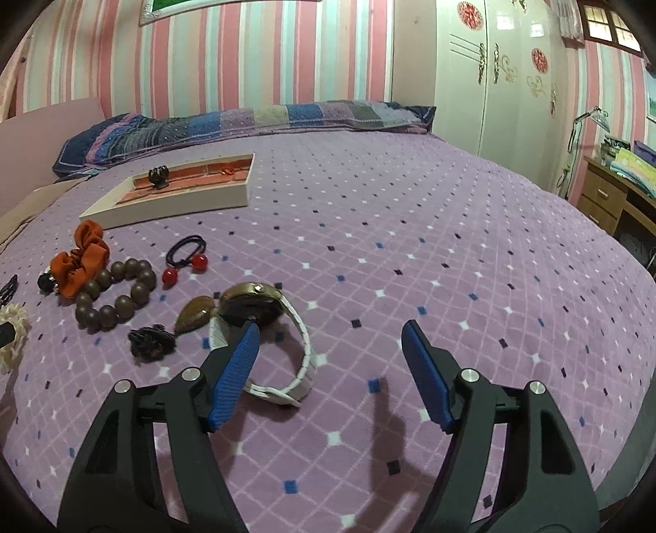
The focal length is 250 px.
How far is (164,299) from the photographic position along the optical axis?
7.36 inches

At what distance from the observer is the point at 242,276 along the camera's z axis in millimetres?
217

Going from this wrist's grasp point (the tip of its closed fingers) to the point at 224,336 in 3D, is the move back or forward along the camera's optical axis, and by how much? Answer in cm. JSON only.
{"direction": "forward", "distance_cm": 2.3}

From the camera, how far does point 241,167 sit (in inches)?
21.14

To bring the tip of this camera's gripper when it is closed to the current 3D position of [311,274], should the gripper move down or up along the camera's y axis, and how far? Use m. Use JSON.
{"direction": "up", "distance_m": 0.025}

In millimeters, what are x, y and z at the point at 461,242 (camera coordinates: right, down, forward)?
(158, -21, 270)

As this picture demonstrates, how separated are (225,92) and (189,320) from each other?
183.6 centimetres

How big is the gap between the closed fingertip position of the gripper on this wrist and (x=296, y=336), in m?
0.04

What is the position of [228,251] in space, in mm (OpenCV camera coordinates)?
(-102, -9, 249)

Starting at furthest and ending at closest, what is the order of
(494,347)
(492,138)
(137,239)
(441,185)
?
(492,138), (441,185), (137,239), (494,347)

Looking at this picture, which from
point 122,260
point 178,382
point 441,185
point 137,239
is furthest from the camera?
point 441,185

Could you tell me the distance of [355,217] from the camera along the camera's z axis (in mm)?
325

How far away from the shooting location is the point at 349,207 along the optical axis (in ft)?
1.17

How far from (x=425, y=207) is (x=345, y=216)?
0.427ft

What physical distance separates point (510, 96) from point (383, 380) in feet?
6.53

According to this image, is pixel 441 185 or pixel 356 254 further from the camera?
pixel 441 185

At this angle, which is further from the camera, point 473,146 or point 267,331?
point 473,146

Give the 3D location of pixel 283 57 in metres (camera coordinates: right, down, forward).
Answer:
(-0.310, -1.418, 1.325)

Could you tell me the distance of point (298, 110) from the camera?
108.0 cm

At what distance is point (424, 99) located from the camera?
4.041 feet

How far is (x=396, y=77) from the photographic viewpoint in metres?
1.47

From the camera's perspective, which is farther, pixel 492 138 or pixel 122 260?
pixel 492 138

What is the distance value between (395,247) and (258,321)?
0.17 m

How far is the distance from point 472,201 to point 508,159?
161.2 cm

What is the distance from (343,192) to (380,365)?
0.31 metres

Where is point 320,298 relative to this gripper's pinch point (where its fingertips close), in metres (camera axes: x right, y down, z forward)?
(-0.007, -0.007, 0.066)

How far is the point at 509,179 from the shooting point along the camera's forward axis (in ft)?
1.96
